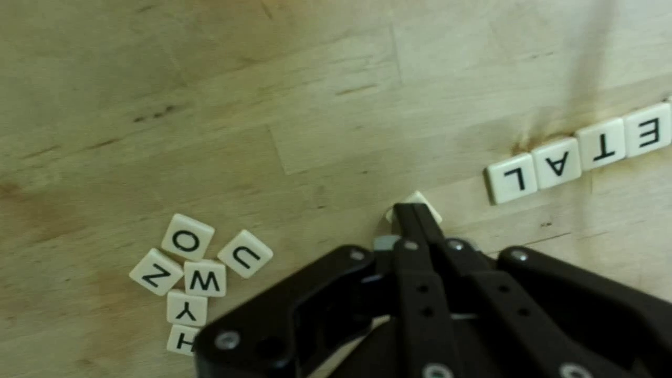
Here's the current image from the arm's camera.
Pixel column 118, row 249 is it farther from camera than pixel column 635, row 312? Yes
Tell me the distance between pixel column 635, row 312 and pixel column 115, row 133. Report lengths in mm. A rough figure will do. About 181 millimetres
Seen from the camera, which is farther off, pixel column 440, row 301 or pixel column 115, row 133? Pixel column 115, row 133
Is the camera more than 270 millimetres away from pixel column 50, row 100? No
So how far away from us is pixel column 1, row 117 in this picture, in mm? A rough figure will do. About 151 millimetres
